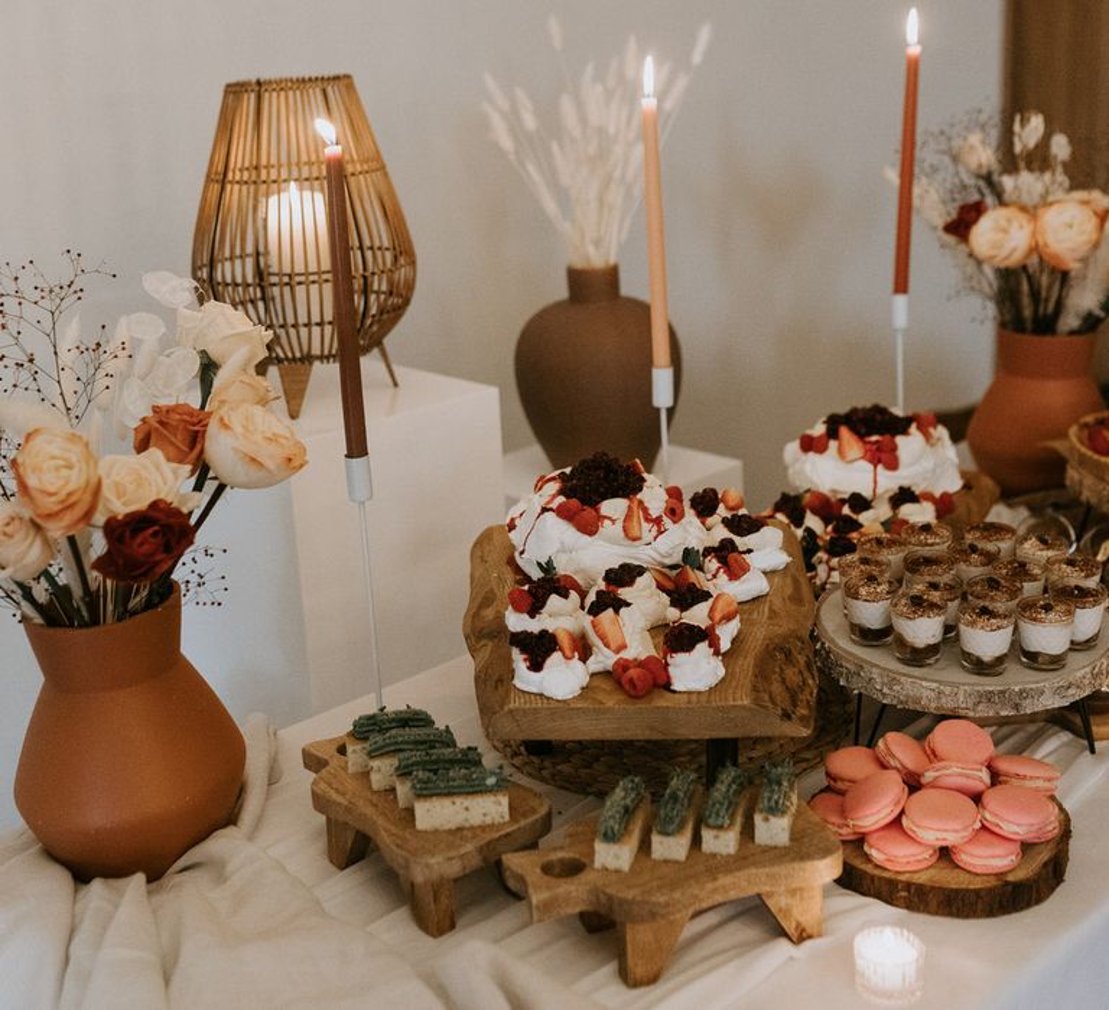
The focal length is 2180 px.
Can I get the width of the rattan lantern?
0.22 m.
Quick check: width of the terracotta vase at 124,748?
0.19 m.
For my lab report, what is the width of the white pedestal block at 402,523?
0.20 m.
